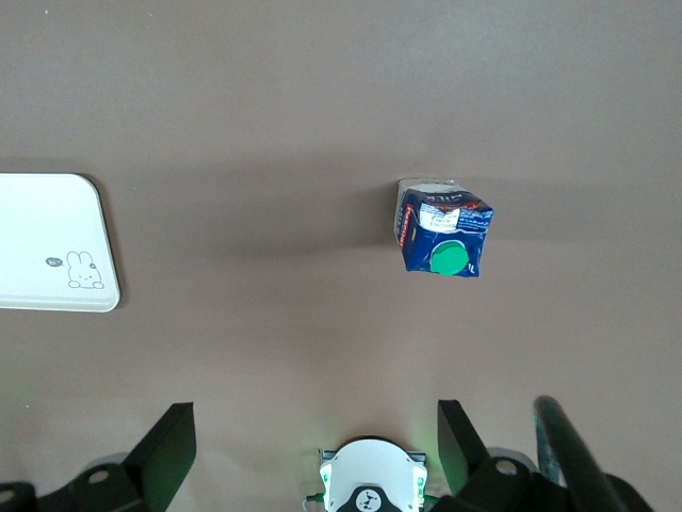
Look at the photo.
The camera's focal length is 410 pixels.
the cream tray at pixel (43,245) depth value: 0.628 metres
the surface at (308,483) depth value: 0.767 metres
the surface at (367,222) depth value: 0.571 metres
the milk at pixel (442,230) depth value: 0.353 metres
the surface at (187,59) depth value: 0.514 metres
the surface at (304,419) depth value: 0.710 metres
